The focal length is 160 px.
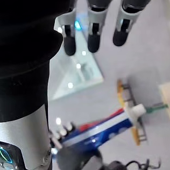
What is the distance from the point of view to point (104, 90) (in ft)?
2.323

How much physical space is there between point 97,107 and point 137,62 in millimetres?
272

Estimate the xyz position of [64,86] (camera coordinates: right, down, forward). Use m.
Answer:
(-0.092, 0.006, 0.711)

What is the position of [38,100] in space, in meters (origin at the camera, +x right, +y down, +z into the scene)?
(-0.021, 0.007, 0.072)

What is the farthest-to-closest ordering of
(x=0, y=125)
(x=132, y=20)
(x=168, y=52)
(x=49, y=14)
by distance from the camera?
(x=168, y=52), (x=132, y=20), (x=0, y=125), (x=49, y=14)

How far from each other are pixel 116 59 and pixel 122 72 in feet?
0.195

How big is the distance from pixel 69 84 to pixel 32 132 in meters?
0.630

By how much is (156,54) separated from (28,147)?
646mm

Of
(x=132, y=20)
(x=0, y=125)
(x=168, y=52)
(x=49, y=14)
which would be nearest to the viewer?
(x=49, y=14)

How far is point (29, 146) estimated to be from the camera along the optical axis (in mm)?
82

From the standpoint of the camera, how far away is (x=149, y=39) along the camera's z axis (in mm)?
605

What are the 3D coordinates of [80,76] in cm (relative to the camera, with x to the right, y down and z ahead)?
(-2.0, -3.8, 68.7)

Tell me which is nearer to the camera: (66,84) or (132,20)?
(132,20)

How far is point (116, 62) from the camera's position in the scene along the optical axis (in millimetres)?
656

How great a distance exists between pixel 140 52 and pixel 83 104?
33.6 cm

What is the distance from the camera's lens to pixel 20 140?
78mm

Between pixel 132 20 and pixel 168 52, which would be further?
pixel 168 52

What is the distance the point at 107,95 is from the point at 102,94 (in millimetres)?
24

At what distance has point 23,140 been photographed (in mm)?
78

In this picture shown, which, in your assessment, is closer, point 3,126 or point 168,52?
point 3,126

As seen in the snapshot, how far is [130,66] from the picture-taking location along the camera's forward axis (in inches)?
25.88

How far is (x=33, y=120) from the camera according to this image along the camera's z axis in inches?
2.97

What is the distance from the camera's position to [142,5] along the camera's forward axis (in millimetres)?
107
